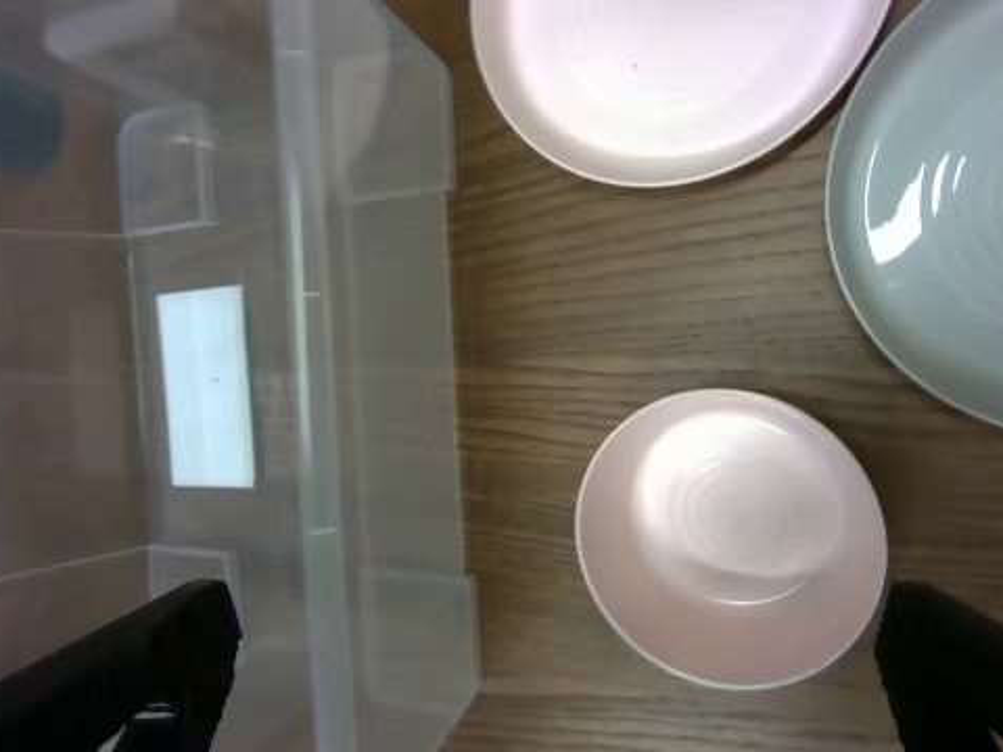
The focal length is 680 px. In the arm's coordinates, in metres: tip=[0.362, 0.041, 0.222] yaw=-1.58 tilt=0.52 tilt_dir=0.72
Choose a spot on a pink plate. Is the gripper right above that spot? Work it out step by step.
Pink plate: at (732, 546)
Where the gripper would land: (726, 430)
Offset right in the picture ≈ 0.003 m
Offset up in the picture ≈ -0.054 m
Picture right, in the arm's axes = (cos(yaw), sin(yaw)) = (cos(-1.58), sin(-1.58)) = (-0.009, -1.000)
Picture up, in the arm's axes = (-sin(yaw), cos(yaw)) = (1.000, -0.009)
Move = offset right × picture right + offset up × picture up = 0.003 × (-0.009, -1.000) + (-0.054) × (1.000, -0.009) = (-0.054, -0.003) m
Goal = tip + move = (0.362, 0.041) + (-0.054, -0.003) = (0.308, 0.038) m
Distance to move = √((-0.054)² + (-0.003)²) = 0.054 m
Lined up (within 0.02 m)? 0.054 ≥ 0.02, so no
